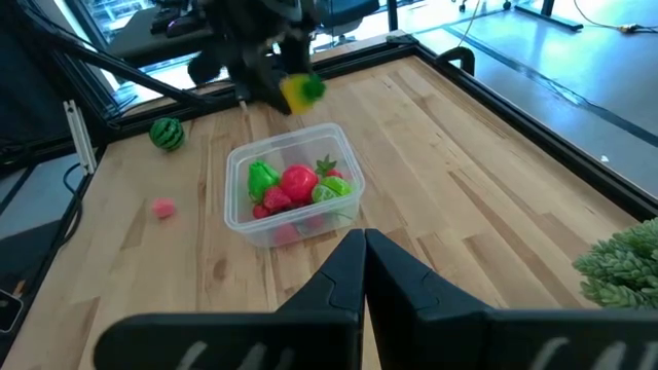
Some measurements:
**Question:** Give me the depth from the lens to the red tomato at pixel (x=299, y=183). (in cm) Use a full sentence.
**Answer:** In this image, the depth of the red tomato at pixel (x=299, y=183) is roughly 44.0 centimeters.

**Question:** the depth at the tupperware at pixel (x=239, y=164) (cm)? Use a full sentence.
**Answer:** The range from the camera to the tupperware at pixel (x=239, y=164) is 48.0 centimeters.

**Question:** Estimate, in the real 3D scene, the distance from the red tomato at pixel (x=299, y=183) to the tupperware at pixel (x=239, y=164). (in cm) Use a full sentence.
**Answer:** The real-world distance between the red tomato at pixel (x=299, y=183) and the tupperware at pixel (x=239, y=164) is approximately 10.3 centimeters.

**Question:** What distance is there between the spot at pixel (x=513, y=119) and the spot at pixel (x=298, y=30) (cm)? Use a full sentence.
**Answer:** From the spot at pixel (x=513, y=119) to the spot at pixel (x=298, y=30) it is 36.0 centimeters.

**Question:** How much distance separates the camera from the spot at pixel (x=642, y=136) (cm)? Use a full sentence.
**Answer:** From the lens, the spot at pixel (x=642, y=136) is about 171.0 centimeters away.

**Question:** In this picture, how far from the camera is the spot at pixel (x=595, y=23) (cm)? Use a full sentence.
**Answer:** The spot at pixel (x=595, y=23) is at a depth of 265.1 centimeters.

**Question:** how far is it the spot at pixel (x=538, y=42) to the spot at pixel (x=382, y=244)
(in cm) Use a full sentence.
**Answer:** Between the spot at pixel (x=538, y=42) and the spot at pixel (x=382, y=244), the distance is 326.9 centimeters.

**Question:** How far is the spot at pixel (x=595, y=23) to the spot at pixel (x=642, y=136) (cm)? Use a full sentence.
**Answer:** The distance from the spot at pixel (x=595, y=23) to the spot at pixel (x=642, y=136) is 149.9 centimeters.

